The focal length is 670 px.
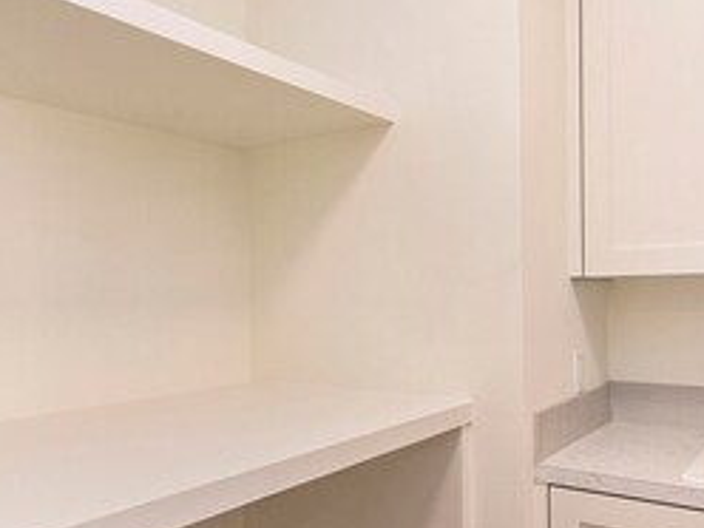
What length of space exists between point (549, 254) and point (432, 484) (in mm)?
583

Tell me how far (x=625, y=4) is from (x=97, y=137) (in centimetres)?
125

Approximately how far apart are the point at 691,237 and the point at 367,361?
2.63ft

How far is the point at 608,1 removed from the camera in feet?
5.12

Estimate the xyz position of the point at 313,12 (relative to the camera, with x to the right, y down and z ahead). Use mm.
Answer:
(-84, -648, 1763)

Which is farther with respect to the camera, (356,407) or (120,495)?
(356,407)

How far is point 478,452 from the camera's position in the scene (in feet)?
4.66

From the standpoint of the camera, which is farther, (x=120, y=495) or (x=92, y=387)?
(x=92, y=387)

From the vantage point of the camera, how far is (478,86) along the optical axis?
1.44m

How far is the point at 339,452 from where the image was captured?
1070mm

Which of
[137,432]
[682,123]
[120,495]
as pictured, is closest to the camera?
[120,495]

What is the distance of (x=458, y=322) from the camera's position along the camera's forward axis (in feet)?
4.76

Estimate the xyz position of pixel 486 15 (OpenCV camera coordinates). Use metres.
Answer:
(0.30, -0.53, 1.43)

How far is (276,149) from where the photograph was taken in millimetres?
1830

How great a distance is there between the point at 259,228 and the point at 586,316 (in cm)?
91

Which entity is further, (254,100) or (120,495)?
(254,100)

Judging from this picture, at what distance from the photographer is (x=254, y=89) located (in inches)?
52.2

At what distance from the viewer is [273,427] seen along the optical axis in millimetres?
1210

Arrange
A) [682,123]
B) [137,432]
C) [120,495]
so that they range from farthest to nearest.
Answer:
[682,123], [137,432], [120,495]

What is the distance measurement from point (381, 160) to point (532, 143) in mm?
363

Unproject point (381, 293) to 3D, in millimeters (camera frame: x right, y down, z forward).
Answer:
(84, 75, 1589)

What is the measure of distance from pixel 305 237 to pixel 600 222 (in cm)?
74

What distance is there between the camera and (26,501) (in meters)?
0.82
